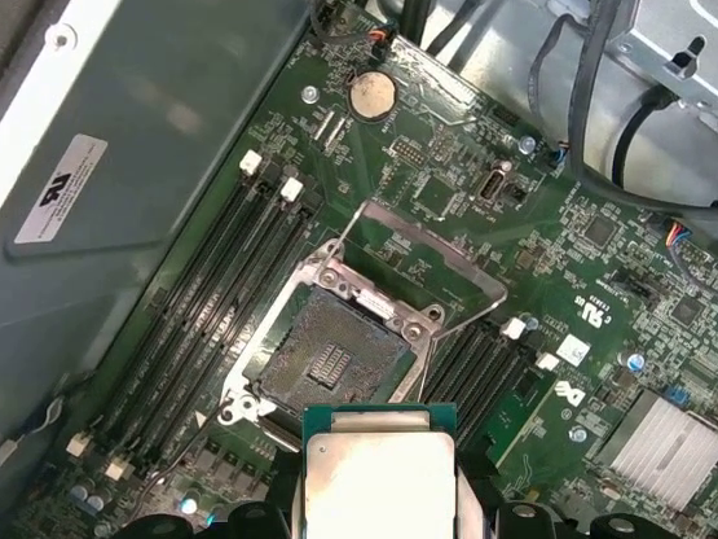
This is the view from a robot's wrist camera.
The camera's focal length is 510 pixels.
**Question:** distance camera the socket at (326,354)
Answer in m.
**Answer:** 0.240 m.

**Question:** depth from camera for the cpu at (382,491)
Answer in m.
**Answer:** 0.146 m.

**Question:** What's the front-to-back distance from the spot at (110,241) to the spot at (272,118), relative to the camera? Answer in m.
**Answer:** 0.062 m.

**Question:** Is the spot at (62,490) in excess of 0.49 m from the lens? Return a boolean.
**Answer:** False

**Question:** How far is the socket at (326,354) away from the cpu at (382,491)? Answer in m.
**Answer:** 0.100 m.

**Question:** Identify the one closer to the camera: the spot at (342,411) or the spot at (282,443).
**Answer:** The spot at (342,411).

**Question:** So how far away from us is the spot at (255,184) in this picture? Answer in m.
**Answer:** 0.232 m.

